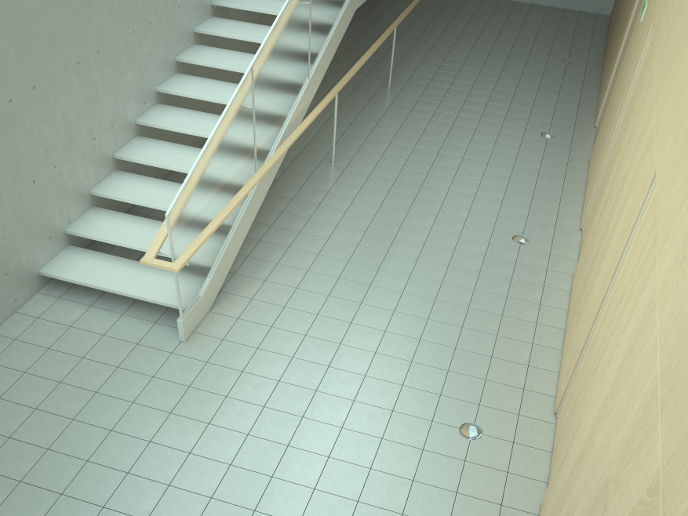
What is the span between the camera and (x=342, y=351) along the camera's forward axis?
5.78 metres

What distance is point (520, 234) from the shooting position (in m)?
7.65

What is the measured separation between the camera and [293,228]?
24.5 feet

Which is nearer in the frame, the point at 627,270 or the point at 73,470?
the point at 627,270

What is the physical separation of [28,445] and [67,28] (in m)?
3.58

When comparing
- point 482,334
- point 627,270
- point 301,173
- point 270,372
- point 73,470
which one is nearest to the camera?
point 627,270

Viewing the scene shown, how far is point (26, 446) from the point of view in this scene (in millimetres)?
4649

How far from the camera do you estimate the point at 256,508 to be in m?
4.29

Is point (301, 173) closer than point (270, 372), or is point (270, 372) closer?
point (270, 372)

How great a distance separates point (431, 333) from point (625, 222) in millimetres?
1975

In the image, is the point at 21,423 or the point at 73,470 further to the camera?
the point at 21,423

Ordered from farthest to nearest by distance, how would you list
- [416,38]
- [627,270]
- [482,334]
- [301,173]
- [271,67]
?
[416,38], [301,173], [271,67], [482,334], [627,270]

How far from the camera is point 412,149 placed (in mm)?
9309

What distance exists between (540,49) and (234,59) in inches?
271

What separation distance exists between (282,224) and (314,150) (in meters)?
1.86

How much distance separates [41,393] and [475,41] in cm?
1040

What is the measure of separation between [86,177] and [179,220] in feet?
6.22

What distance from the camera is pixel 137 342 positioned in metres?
5.72

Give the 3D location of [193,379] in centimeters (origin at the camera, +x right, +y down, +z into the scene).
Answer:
(-123, 96, 537)

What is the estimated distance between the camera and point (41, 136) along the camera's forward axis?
6119mm

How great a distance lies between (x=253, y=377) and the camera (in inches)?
214

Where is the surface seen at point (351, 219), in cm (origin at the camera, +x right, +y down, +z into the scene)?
(8, -40, 771)

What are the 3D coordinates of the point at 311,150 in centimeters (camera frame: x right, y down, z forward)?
(-42, -128, 908)
